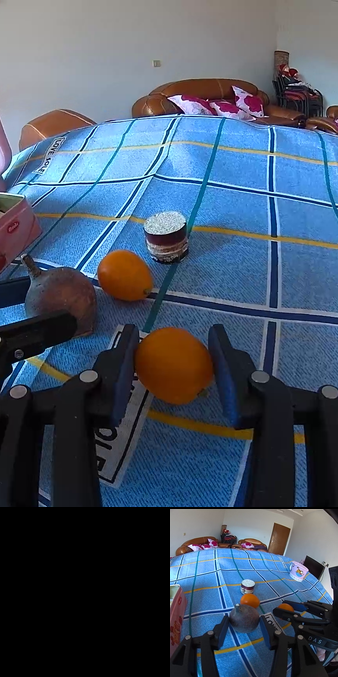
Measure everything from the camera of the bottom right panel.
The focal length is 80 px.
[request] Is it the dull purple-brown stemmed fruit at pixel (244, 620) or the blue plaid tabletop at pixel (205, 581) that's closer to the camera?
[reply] the dull purple-brown stemmed fruit
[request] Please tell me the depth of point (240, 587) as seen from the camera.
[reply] approximately 21.6 centimeters
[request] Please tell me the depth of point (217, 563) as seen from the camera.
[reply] approximately 26.5 centimeters
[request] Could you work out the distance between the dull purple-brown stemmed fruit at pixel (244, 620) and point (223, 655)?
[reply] approximately 6.6 centimeters
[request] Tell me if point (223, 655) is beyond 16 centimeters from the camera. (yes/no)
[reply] no
